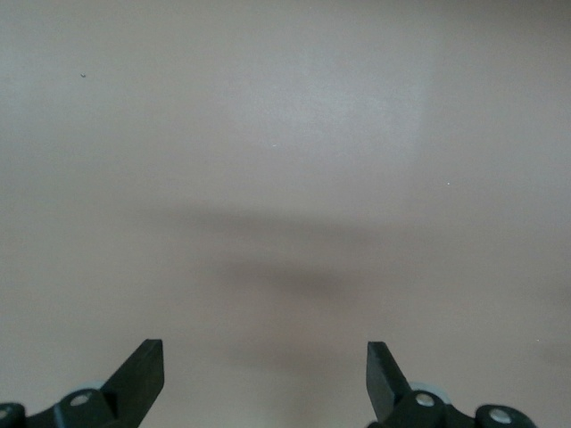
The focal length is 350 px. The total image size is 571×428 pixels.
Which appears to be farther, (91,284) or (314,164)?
(91,284)

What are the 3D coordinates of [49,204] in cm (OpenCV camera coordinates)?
(-38.1, -2.1, 54.7)

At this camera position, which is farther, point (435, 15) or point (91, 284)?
point (91, 284)

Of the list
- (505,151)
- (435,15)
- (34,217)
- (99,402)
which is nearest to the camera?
(99,402)

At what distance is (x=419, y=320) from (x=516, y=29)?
0.450 meters

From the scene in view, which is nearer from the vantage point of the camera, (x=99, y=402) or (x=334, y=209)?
(x=99, y=402)

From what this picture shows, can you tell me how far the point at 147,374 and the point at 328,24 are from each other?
49.5cm

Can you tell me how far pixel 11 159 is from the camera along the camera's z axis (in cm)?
53.4

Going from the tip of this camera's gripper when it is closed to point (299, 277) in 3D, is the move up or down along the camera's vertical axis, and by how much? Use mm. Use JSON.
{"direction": "down", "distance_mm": 34}

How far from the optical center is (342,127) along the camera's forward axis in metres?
0.510

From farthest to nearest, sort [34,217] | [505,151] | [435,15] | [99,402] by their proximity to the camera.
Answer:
1. [34,217]
2. [505,151]
3. [435,15]
4. [99,402]

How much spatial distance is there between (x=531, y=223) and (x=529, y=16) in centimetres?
29.3

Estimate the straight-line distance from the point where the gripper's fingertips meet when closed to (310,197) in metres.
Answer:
0.382

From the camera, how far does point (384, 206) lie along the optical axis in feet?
1.740

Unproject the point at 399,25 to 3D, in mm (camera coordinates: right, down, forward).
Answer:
(155, -270, 480)

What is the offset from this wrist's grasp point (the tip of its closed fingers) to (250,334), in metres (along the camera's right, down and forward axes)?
(-0.054, 0.134, 0.416)

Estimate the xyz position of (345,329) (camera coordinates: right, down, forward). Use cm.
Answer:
(9.5, 18.5, 57.2)

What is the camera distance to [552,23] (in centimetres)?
47.2

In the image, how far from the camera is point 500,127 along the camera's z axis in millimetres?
501

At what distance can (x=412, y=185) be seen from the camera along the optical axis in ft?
1.716

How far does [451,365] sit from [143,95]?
0.655 meters

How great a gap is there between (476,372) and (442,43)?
52.6 cm

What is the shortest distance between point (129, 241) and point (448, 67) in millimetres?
549

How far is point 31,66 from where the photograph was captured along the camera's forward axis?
0.508 m

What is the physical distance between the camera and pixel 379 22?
1.576ft

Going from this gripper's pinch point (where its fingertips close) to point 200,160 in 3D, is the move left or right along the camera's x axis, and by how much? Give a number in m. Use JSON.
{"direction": "left", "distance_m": 0.124}

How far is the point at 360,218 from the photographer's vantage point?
1.757ft
